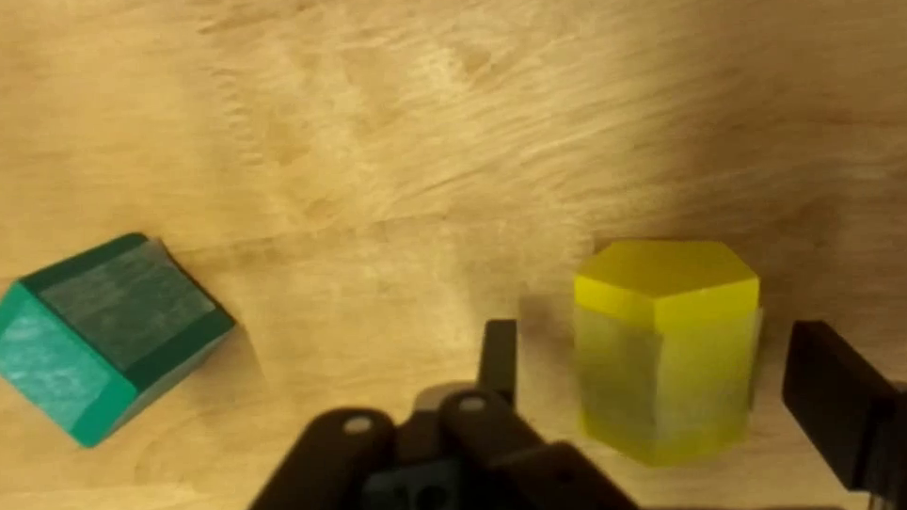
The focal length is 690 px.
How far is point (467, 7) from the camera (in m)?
0.155
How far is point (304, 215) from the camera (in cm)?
18.2
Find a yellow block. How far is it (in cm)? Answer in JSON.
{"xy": [668, 313], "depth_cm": 13.4}
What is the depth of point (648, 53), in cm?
15.3
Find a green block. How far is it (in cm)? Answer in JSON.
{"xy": [99, 330], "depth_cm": 16.2}
